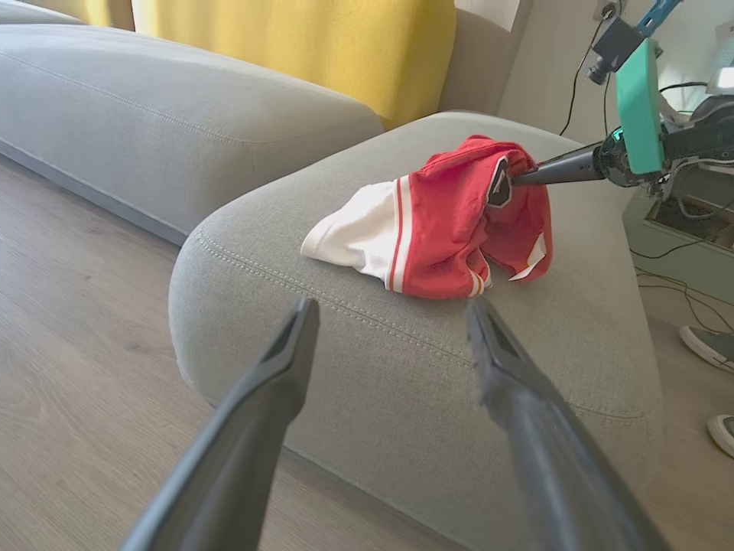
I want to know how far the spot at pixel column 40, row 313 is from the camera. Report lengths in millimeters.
727 millimeters.
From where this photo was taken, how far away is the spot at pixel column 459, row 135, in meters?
0.796 meters.
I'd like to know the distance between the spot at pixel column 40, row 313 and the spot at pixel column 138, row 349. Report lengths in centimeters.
20.8 centimeters.
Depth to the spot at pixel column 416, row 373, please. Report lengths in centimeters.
34.0 centimeters.
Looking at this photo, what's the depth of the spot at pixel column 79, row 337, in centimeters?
69.8 centimeters.
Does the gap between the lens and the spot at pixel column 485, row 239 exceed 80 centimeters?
No.
